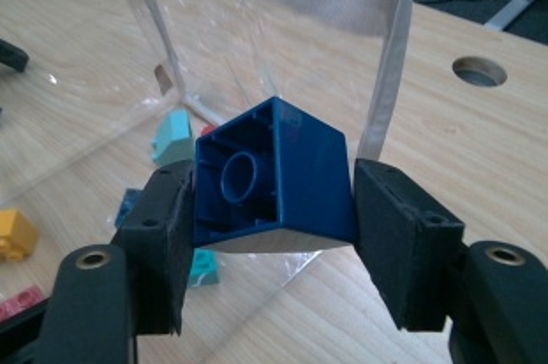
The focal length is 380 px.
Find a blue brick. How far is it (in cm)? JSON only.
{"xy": [282, 176], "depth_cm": 8.3}
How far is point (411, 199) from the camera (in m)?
0.077
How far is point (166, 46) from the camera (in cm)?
30.4
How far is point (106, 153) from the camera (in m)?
0.326
